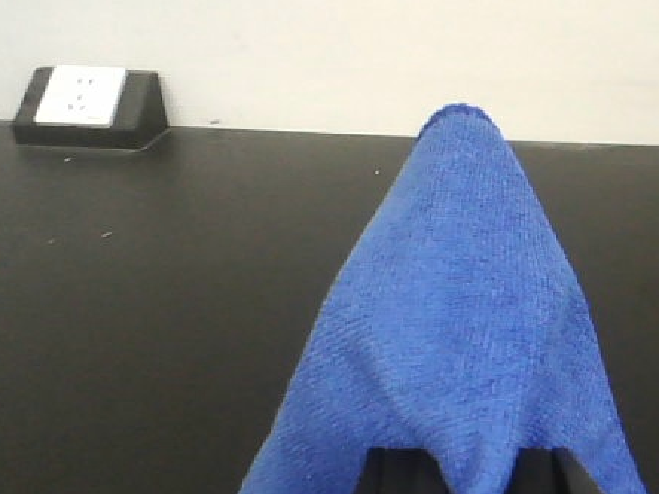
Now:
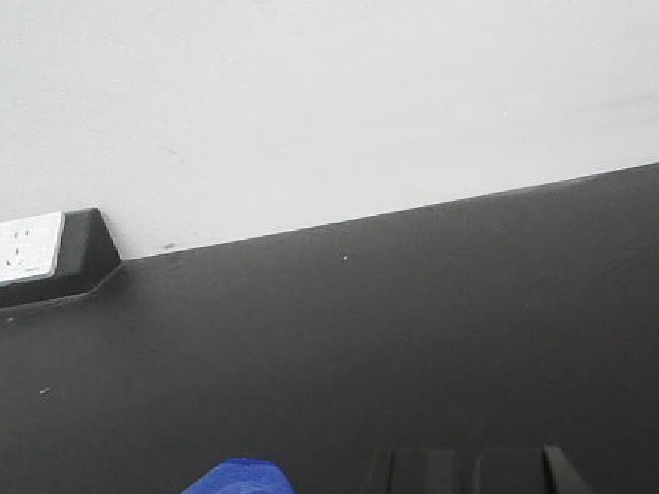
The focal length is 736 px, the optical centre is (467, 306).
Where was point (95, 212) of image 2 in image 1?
[155, 75]
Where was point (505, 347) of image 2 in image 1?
hidden
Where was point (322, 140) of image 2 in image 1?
[375, 57]
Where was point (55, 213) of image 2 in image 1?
[119, 69]
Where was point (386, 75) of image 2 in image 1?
[447, 11]
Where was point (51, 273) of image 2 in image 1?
[109, 124]
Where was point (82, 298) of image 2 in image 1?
[132, 154]
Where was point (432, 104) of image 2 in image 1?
[482, 48]
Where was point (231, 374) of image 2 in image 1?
[275, 254]
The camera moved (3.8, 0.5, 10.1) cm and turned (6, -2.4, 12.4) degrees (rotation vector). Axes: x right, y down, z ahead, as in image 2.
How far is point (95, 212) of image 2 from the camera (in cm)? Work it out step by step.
In image 1: (155, 75)
Lens distortion: small
Without the rotation = (155, 75) rotated by (-6, 2.4, -12.4) degrees = (165, 225)
Shift in x = 165 - 95 = 70 px
Pixels from centre = 165 - 467 = -302 px
Depth = (focal length × move right - pixels from centre × move ahead) / shift = (736 × 3.8 - (-302) × 10.1) / 70 = (2796.8 - (-3050.2)) / 70 = 5847 / 70 = 83.5 cm
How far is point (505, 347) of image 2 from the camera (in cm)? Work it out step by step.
In image 1: hidden, so can't triangulate
Depth by eye ≈ 52.5 cm
